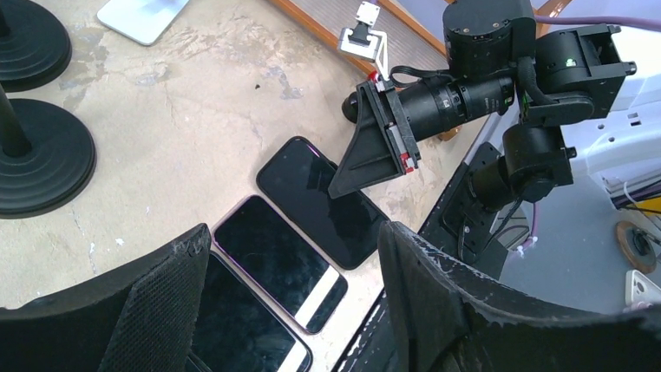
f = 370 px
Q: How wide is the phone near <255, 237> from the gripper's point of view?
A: 7 centimetres
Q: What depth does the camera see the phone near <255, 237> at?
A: 38 centimetres
